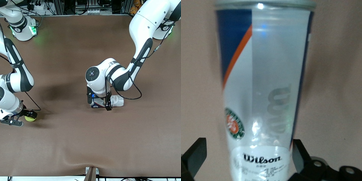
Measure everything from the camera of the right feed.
Operator: Is the can at pixel x=263, y=94 inside 5 cm of the manipulator's finger tips? (Y/N)
Robot: N
